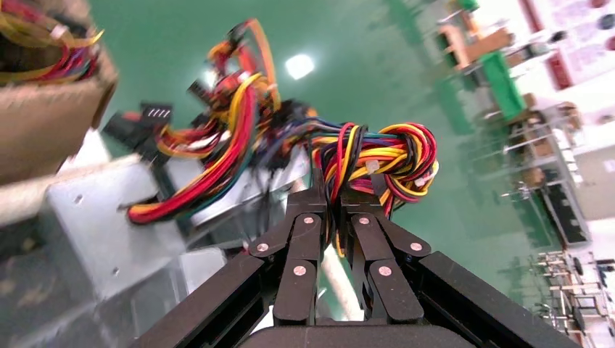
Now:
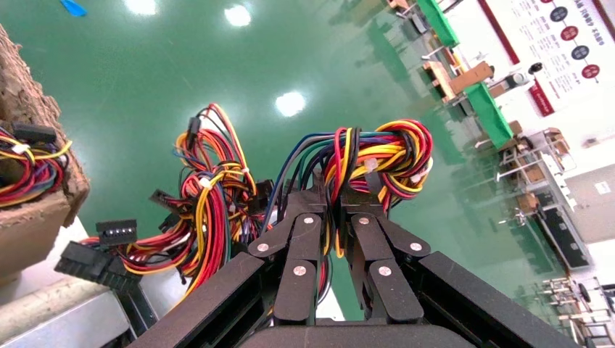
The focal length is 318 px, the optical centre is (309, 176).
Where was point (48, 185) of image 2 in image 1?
[83, 70]
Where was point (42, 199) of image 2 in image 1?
[78, 81]
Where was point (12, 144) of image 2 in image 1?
[51, 28]
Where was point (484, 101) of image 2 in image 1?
[498, 71]
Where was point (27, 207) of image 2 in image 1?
[66, 87]
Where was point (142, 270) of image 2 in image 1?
[170, 151]
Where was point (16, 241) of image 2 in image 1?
[56, 121]
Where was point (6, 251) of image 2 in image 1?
[47, 133]
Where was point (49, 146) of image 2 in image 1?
[83, 35]
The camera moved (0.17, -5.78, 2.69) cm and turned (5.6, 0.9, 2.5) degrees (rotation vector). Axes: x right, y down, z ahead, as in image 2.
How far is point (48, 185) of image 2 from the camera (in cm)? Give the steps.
In image 1: (83, 70)
Lens distortion: small
With the camera's turn undone = (83, 70) rotated by (-5.6, -0.9, -2.5) degrees = (78, 112)
Disparity in y = 112 − 185 = -73 px
Pixels from centre = 112 − 176 = -64 px
Depth = (focal length × move down − pixels from centre × move ahead) / disparity = (318 × (-5.78) − (-64) × 2.69) / (-73) = (-1838.04 − (-172.16)) / (-73) = -1665.88 / (-73) = 22.8 cm
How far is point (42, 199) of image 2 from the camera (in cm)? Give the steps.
In image 1: (78, 81)
Lens distortion: small
With the camera's turn undone = (78, 81) rotated by (-5.6, -0.9, -2.5) degrees = (72, 123)
Disparity in y = 123 − 199 = -76 px
Pixels from centre = 123 − 176 = -53 px
Depth = (focal length × move down − pixels from centre × move ahead) / disparity = (318 × (-5.78) − (-53) × 2.69) / (-76) = (-1838.04 − (-142.57)) / (-76) = -1695.47 / (-76) = 22.3 cm
